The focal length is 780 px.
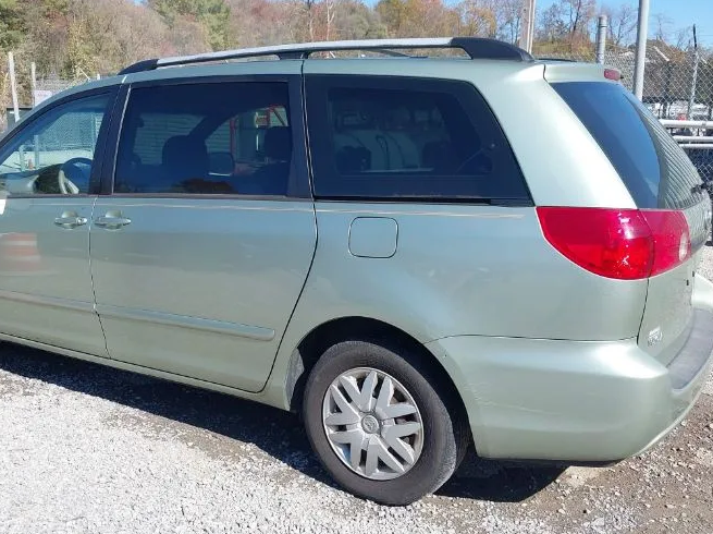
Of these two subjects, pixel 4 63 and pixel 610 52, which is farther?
pixel 4 63

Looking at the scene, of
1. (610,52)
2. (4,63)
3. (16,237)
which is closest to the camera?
(16,237)

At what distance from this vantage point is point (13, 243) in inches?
174

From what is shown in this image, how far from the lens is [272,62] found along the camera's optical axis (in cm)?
371

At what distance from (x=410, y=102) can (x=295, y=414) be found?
6.27ft

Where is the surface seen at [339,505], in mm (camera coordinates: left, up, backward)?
(76, -1032, -3390)

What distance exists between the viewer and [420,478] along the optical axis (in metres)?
3.26

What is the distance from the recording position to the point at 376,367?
10.8 feet

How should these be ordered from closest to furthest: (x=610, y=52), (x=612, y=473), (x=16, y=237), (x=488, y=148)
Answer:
(x=488, y=148)
(x=612, y=473)
(x=16, y=237)
(x=610, y=52)

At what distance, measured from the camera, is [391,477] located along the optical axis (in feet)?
10.9

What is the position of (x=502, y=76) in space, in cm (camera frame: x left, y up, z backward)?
(-57, 75, -313)

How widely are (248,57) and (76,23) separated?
5039 cm

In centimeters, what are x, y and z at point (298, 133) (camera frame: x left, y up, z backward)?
(26, 59, -349)

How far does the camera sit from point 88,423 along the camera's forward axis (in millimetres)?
4171

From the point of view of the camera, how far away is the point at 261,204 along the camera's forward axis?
3.54 m

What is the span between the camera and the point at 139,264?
3.88 metres

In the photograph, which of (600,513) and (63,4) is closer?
(600,513)

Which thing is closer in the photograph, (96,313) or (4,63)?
(96,313)

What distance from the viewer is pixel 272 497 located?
11.3ft

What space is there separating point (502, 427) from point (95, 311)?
7.39 ft

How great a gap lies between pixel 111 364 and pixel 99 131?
1.27 metres

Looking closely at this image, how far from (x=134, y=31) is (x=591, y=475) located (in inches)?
2182

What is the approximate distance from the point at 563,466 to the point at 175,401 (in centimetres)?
225
